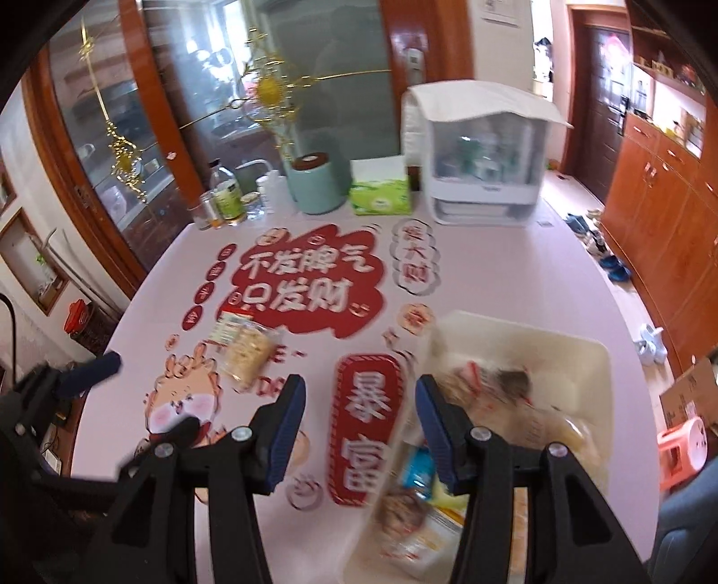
**Question:** Let me know the depth of the spot at (167, 228).
[1] 243.7 centimeters
[2] 424.8 centimeters
[3] 139.8 centimeters
[4] 80.2 centimeters
**Answer:** [3]

**Question:** Camera distance of the spot at (232, 407)?
[1] 16.2 centimeters
[2] 77.8 centimeters
[3] 35.5 centimeters
**Answer:** [3]

**Question:** From the spot at (232, 407), how far is the spot at (468, 307)?
[1] 79.7 centimeters
[2] 39.0 centimeters
[3] 162.9 centimeters
[4] 19.1 centimeters
**Answer:** [2]

**Question:** How far is the spot at (468, 373) from where the picture was taken?
[1] 32.1 centimeters
[2] 50.0 centimeters
[3] 77.8 centimeters
[4] 121.1 centimeters
**Answer:** [1]

